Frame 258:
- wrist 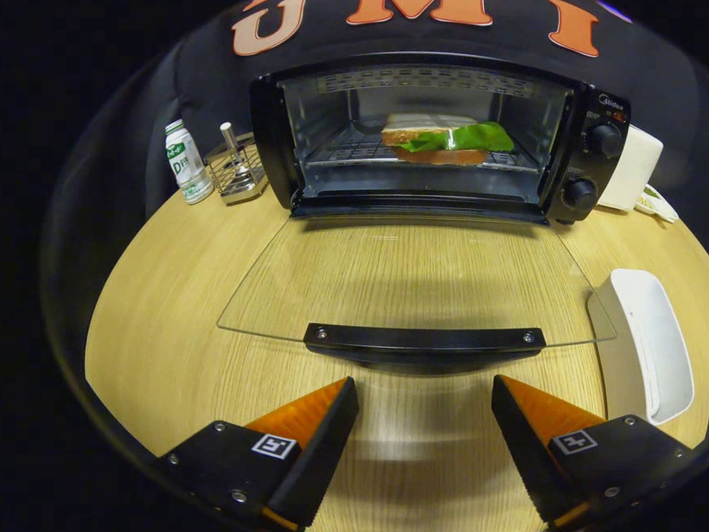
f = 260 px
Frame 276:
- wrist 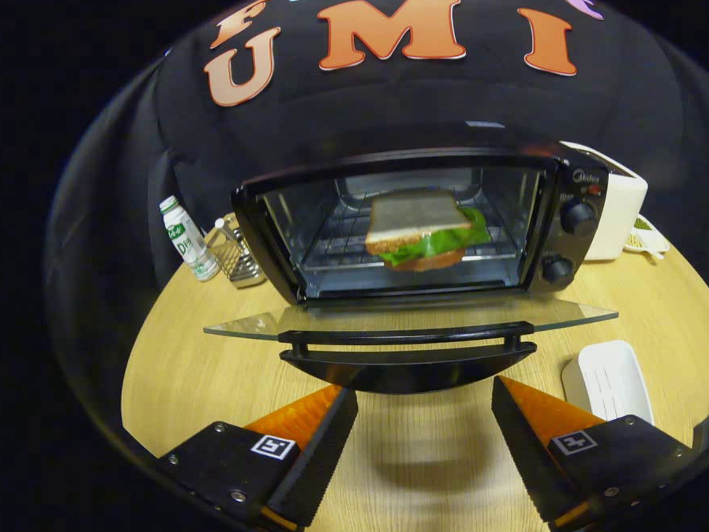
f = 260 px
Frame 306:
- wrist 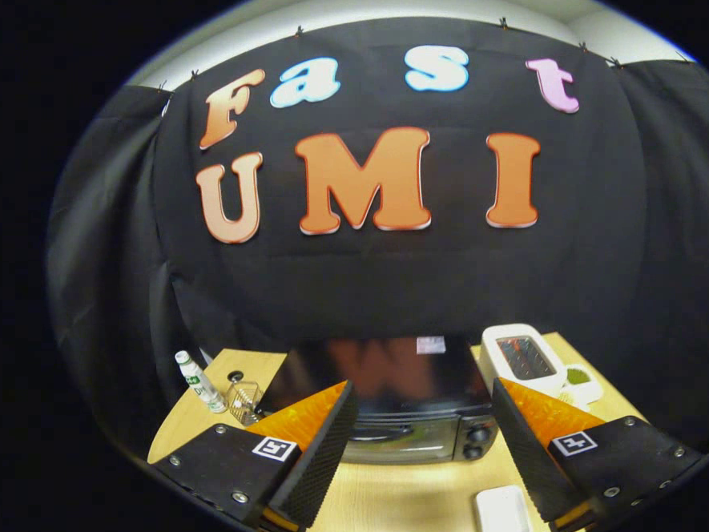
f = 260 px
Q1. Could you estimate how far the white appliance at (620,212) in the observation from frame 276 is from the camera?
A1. Approximately 19.9 centimetres.

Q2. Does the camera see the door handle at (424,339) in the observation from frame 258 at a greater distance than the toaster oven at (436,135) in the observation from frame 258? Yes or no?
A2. No.

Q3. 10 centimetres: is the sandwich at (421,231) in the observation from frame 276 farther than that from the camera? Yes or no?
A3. Yes.

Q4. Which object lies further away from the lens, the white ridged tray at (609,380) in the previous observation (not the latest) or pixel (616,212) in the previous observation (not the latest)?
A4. Farther: pixel (616,212) in the previous observation (not the latest)

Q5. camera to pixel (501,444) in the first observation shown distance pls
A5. Roughly 10.3 centimetres.

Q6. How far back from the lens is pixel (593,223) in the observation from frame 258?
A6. 22.3 centimetres, roughly.

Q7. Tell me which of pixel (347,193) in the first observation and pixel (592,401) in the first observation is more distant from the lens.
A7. pixel (347,193) in the first observation

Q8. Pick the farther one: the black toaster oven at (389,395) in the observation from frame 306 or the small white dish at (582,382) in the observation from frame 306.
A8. the small white dish

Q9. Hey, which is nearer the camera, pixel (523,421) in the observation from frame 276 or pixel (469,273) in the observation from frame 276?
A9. Closer: pixel (523,421) in the observation from frame 276

